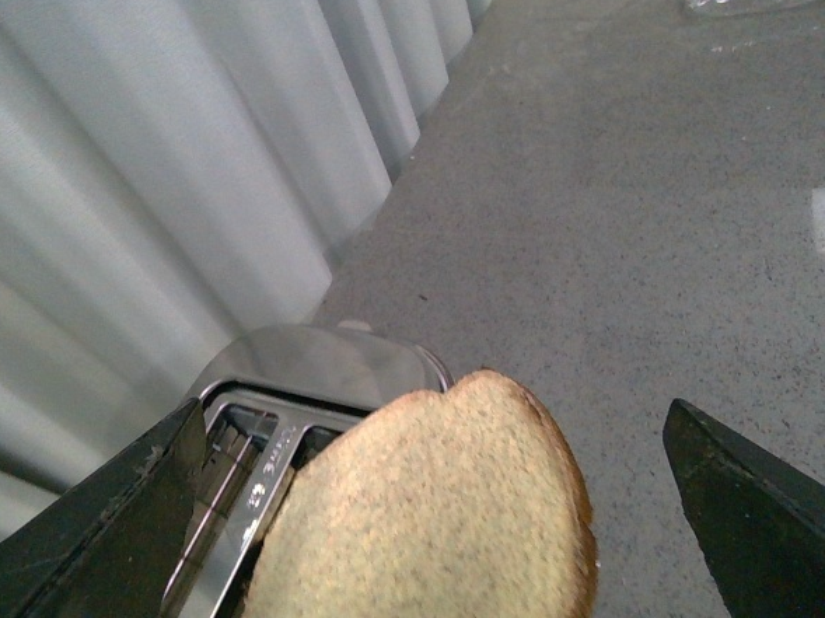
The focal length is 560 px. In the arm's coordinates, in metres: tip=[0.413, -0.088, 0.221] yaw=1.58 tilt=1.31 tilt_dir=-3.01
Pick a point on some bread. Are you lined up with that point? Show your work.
Bread: at (426, 512)
Where the gripper would land if it went straight down: (512, 544)
Gap right in the picture ≈ -0.026 m
Gap up in the picture ≈ 0.015 m
Picture right, in the arm's axes = (cos(yaw), sin(yaw)) = (cos(1.58), sin(1.58)) = (-0.009, 1.000)
Picture up, in the arm's axes = (-sin(yaw), cos(yaw)) = (-1.000, -0.009)
Move = gap right × picture right + gap up × picture up = -0.026 × (-0.009, 1.000) + 0.015 × (-1.000, -0.009) = (-0.015, -0.026) m
New position = tip + move = (0.413, -0.088) + (-0.015, -0.026) = (0.398, -0.114) m
Length of the move = √((-0.015)² + (-0.026)²) = 0.030 m
Lined up (within 0.02 m)? 0.030 ≥ 0.02, so no
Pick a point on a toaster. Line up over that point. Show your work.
Toaster: at (300, 416)
Where the gripper would land if it went straight down: (512, 544)
Gap right in the picture ≈ -0.102 m
Gap up in the picture ≈ 0.089 m
Picture right, in the arm's axes = (cos(yaw), sin(yaw)) = (cos(1.58), sin(1.58)) = (-0.009, 1.000)
Picture up, in the arm's axes = (-sin(yaw), cos(yaw)) = (-1.000, -0.009)
Move = gap right × picture right + gap up × picture up = -0.102 × (-0.009, 1.000) + 0.089 × (-1.000, -0.009) = (-0.088, -0.103) m
New position = tip + move = (0.413, -0.088) + (-0.088, -0.103) = (0.325, -0.191) m
Length of the move = √((-0.088)² + (-0.103)²) = 0.135 m
Already lined up (within 0.02 m)? 0.135 ≥ 0.02, so no
